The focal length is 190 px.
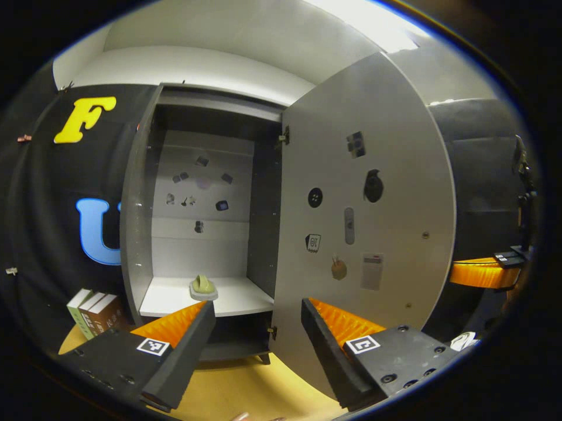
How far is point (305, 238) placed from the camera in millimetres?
363

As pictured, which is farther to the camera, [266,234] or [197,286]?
[266,234]

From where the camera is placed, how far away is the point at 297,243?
0.385 meters

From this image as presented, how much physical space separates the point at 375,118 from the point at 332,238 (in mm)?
229

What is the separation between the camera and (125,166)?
57.6 cm

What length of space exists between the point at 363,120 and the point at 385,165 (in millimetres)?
95

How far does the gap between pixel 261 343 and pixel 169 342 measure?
54.3cm

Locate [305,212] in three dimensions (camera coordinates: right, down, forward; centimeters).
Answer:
(5.0, 0.5, 37.1)

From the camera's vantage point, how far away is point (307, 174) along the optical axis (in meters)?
0.375

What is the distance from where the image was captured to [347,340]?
0.249 ft

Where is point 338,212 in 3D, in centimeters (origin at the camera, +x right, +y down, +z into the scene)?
(9.4, 0.4, 29.5)

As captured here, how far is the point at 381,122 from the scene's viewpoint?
217mm

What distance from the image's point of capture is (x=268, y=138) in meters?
0.595

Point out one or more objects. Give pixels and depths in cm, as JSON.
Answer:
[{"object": "cabinet shelf", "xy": [233, 299], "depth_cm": 45.2}]

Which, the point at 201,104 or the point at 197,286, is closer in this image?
the point at 201,104

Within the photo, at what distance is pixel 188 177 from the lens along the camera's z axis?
0.610 m

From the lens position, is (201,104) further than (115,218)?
No

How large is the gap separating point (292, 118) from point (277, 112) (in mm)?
97
